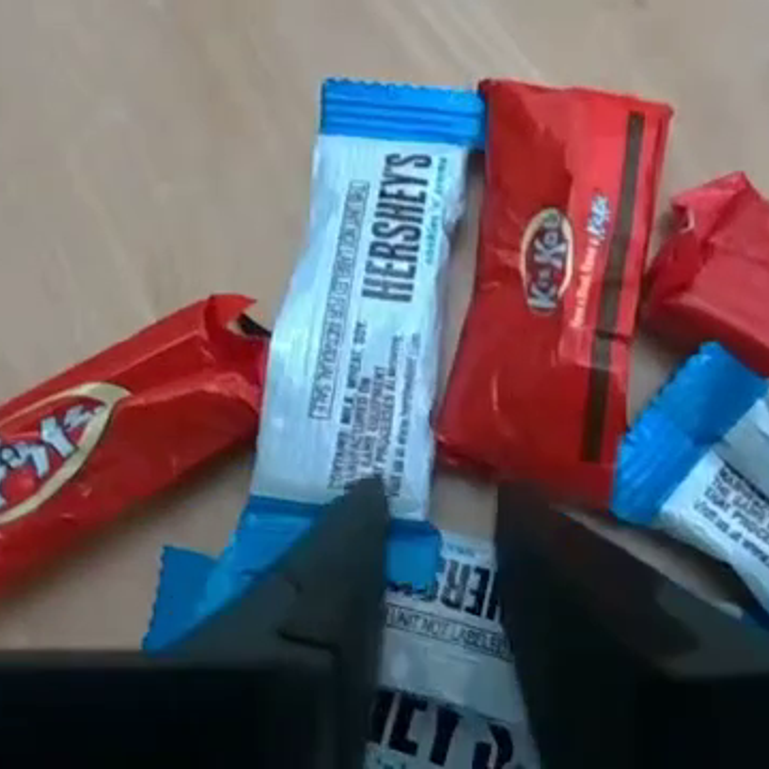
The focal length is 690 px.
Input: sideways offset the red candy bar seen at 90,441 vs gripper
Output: Roughly 60 millimeters to the left for the red candy bar seen at 90,441.
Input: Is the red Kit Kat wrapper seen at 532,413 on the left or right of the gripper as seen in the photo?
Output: Confirmed: right.
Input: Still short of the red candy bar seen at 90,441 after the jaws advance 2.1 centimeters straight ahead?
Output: no
